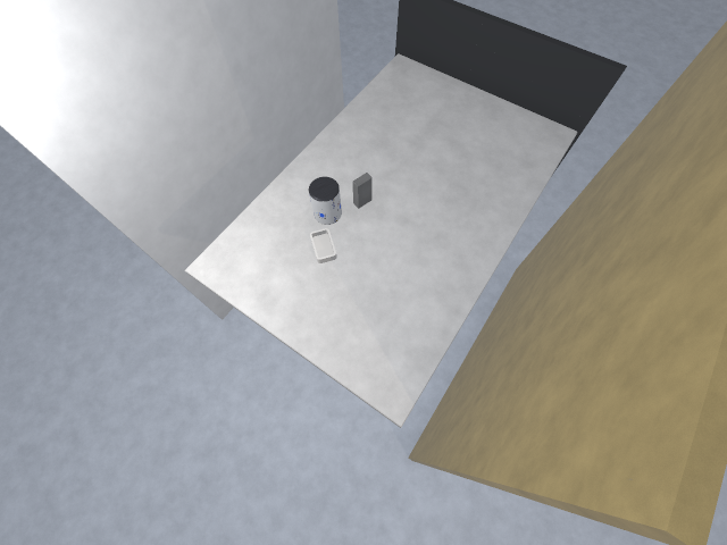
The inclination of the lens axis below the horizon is 65°.
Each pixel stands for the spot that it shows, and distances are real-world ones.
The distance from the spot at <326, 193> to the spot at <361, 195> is 11.0 cm.
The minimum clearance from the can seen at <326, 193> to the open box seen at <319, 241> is 2.1 cm.
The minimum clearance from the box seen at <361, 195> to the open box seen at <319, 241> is 10.7 cm.
